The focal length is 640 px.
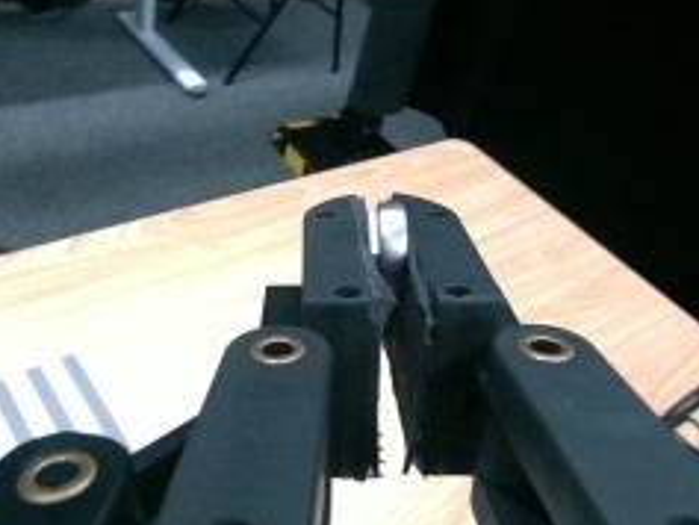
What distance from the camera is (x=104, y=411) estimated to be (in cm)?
39.7

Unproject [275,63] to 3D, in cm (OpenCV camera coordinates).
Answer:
(-25.8, -69.1, 223.3)

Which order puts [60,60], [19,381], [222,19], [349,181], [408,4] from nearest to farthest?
[19,381]
[349,181]
[408,4]
[60,60]
[222,19]

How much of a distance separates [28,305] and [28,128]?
4.592 feet

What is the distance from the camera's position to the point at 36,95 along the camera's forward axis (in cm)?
176.0

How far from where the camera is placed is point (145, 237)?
520 mm

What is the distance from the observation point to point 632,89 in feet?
4.100

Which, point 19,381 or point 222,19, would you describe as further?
point 222,19

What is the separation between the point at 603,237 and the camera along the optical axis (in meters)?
1.385

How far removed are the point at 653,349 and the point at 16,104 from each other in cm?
170.6

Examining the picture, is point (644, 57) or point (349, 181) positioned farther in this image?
point (644, 57)

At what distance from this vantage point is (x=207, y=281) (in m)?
0.501

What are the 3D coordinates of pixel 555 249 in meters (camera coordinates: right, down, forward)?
(0.209, -0.013, 0.654)

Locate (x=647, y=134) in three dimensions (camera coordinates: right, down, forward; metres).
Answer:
(0.572, -0.246, 1.244)

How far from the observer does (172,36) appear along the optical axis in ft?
7.184

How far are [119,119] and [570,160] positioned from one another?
1192 millimetres

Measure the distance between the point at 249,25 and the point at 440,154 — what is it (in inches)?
74.39

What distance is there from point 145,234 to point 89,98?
4.827 feet

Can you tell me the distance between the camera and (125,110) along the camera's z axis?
1.808 metres

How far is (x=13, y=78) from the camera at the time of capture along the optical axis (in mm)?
1797

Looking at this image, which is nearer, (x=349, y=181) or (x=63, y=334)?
(x=63, y=334)

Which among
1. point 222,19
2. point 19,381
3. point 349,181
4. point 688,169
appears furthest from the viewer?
point 222,19

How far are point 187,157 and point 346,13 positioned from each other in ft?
4.129
